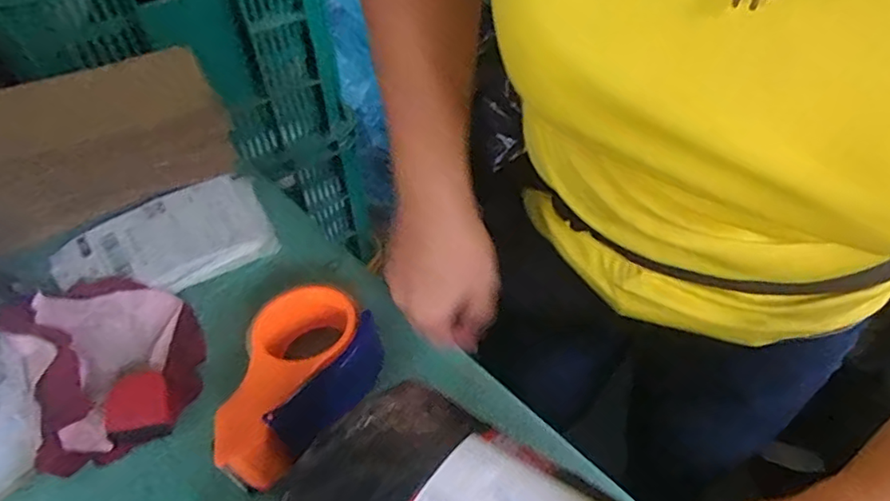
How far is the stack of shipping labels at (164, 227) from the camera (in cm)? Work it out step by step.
Edge pixels: (58, 287), (262, 205)
Actual span ≈ 21.0 cm
Apparent span = √((262 - 58)² + (287 - 205)²) = 220 px
Focal length ≈ 560 px
Distance = focal length · actual span / apparent span = 560 · 21.0 / 220 = 53.5 cm
